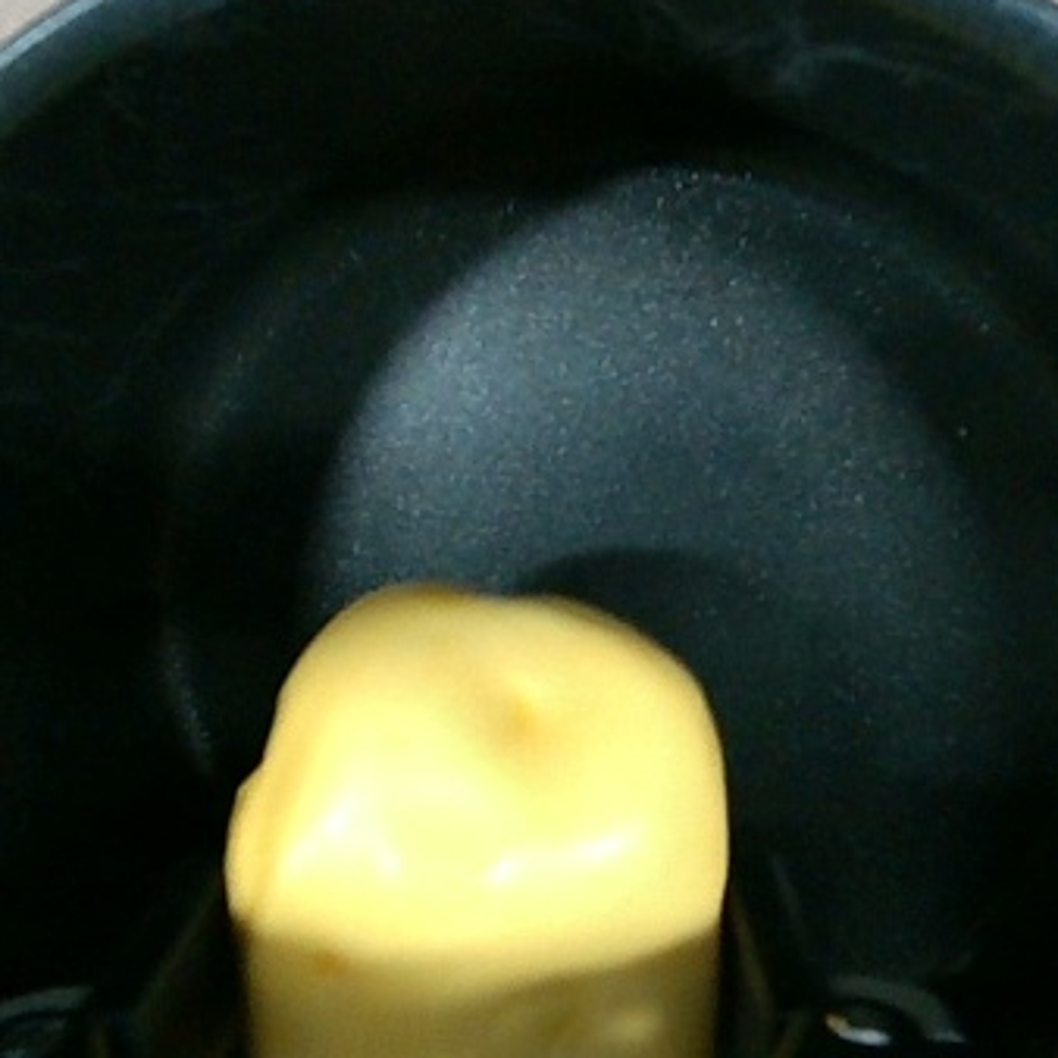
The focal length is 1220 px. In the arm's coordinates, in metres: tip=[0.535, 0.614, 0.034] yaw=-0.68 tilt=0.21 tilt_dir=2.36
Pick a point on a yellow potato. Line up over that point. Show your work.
Yellow potato: pixel (480, 871)
Where the gripper would land: (478, 906)
Offset right in the picture ≈ 0.010 m
Offset up in the picture ≈ 0.020 m
Picture right, in the arm's axes = (cos(yaw), sin(yaw)) = (cos(-0.68), sin(-0.68)) = (0.778, -0.629)
Picture up, in the arm's axes = (-sin(yaw), cos(yaw)) = (0.629, 0.778)
Move = offset right × picture right + offset up × picture up = 0.010 × (0.778, -0.629) + 0.020 × (0.629, 0.778) = (0.020, 0.009) m
New position = tip + move = (0.535, 0.614) + (0.020, 0.009) = (0.555, 0.623) m
Length of the move = √(0.020² + 0.009²) = 0.022 m
Already lined up (within 0.02 m)? 0.022 ≥ 0.02, so no
